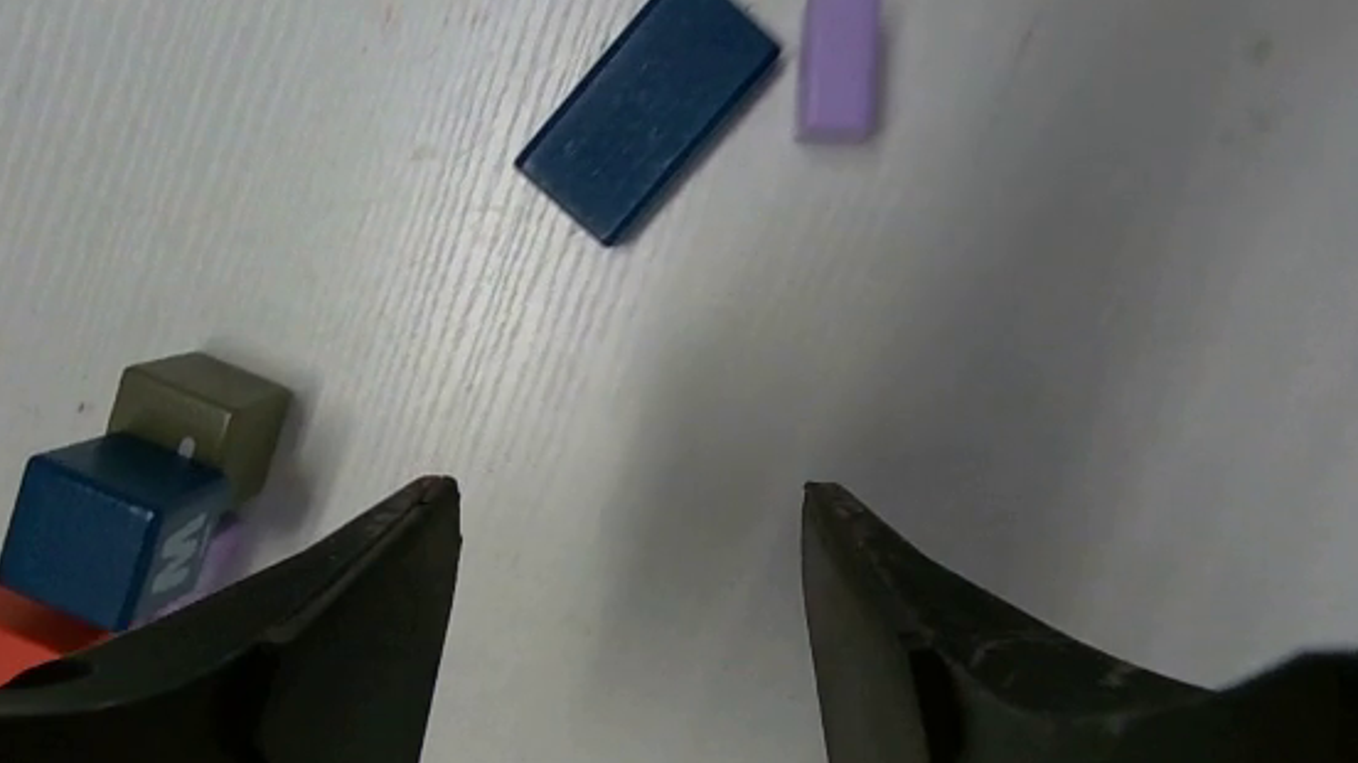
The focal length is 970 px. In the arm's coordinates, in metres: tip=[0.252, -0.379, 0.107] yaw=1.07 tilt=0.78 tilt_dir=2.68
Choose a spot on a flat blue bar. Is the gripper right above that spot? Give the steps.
Flat blue bar: at (648, 102)
Spot straight below the gripper: (659, 420)
Offset right in the image ≈ -0.001 m
Offset up in the image ≈ 0.073 m
Image right, in the arm's axes = (cos(yaw), sin(yaw)) = (cos(1.07), sin(1.07)) = (0.480, 0.877)
Image up, in the arm's axes = (-sin(yaw), cos(yaw)) = (-0.877, 0.480)
Move = offset right × image right + offset up × image up = -0.001 × (0.480, 0.877) + 0.073 × (-0.877, 0.480) = (-0.065, 0.034) m
New position = tip + move = (0.252, -0.379) + (-0.065, 0.034) = (0.187, -0.345) m
Length of the move = √((-0.065)² + 0.034²) = 0.073 m
Lined up (within 0.02 m)? 0.073 ≥ 0.02, so no
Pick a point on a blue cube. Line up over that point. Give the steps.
Blue cube: at (114, 527)
Spot straight below the gripper: (659, 420)
Offset right in the image ≈ -0.106 m
Offset up in the image ≈ -0.015 m
Image right, in the arm's axes = (cos(yaw), sin(yaw)) = (cos(1.07), sin(1.07)) = (0.480, 0.877)
Image up, in the arm's axes = (-sin(yaw), cos(yaw)) = (-0.877, 0.480)
Move = offset right × image right + offset up × image up = -0.106 × (0.480, 0.877) + (-0.015) × (-0.877, 0.480) = (-0.038, -0.100) m
New position = tip + move = (0.252, -0.379) + (-0.038, -0.100) = (0.214, -0.479) m
Length of the move = √((-0.038)² + (-0.100)²) = 0.107 m
Lined up before the move (within 0.02 m)? 0.107 ≥ 0.02, so no
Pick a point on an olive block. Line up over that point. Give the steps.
Olive block: at (205, 422)
Spot straight below the gripper: (659, 420)
Offset right in the image ≈ -0.102 m
Offset up in the image ≈ 0.002 m
Image right, in the arm's axes = (cos(yaw), sin(yaw)) = (cos(1.07), sin(1.07)) = (0.480, 0.877)
Image up, in the arm's axes = (-sin(yaw), cos(yaw)) = (-0.877, 0.480)
Move = offset right × image right + offset up × image up = -0.102 × (0.480, 0.877) + 0.002 × (-0.877, 0.480) = (-0.051, -0.088) m
New position = tip + move = (0.252, -0.379) + (-0.051, -0.088) = (0.201, -0.467) m
Length of the move = √((-0.051)² + (-0.088)²) = 0.102 m
Lined up before the move (within 0.02 m)? 0.102 ≥ 0.02, so no
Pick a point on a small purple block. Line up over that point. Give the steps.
Small purple block: at (842, 57)
Spot straight below the gripper: (659, 420)
Offset right in the image ≈ 0.040 m
Offset up in the image ≈ 0.080 m
Image right, in the arm's axes = (cos(yaw), sin(yaw)) = (cos(1.07), sin(1.07)) = (0.480, 0.877)
Image up, in the arm's axes = (-sin(yaw), cos(yaw)) = (-0.877, 0.480)
Move = offset right × image right + offset up × image up = 0.040 × (0.480, 0.877) + 0.080 × (-0.877, 0.480) = (-0.051, 0.073) m
New position = tip + move = (0.252, -0.379) + (-0.051, 0.073) = (0.201, -0.306) m
Length of the move = √((-0.051)² + 0.073²) = 0.089 m
Lined up before the move (within 0.02 m)? 0.089 ≥ 0.02, so no
